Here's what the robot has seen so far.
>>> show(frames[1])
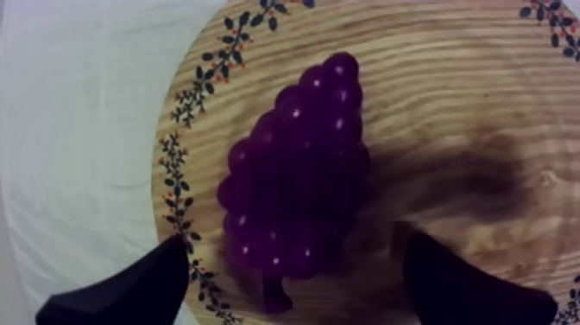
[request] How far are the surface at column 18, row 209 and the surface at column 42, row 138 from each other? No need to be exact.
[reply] They're about 12 cm apart.
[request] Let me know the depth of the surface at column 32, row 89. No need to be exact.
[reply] About 26 cm from the camera.
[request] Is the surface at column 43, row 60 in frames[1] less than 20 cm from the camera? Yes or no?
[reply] no
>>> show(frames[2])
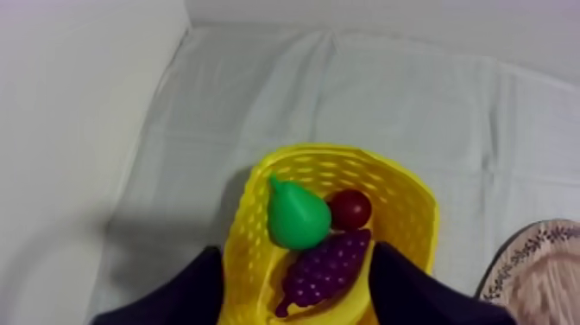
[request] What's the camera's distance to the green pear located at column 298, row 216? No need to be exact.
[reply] Its depth is about 34 cm.
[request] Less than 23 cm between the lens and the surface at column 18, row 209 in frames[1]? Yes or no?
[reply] no
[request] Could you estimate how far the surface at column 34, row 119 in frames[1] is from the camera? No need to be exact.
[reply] Its depth is about 26 cm.
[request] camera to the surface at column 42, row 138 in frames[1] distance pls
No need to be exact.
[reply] About 26 cm from the camera.
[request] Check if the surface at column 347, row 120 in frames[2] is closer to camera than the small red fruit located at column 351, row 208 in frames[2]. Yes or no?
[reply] no
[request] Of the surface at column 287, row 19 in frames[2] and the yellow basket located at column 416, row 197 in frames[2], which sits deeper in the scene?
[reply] That would be the surface at column 287, row 19 in frames[2].
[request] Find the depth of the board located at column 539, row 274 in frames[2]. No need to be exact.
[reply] Its depth is about 34 cm.
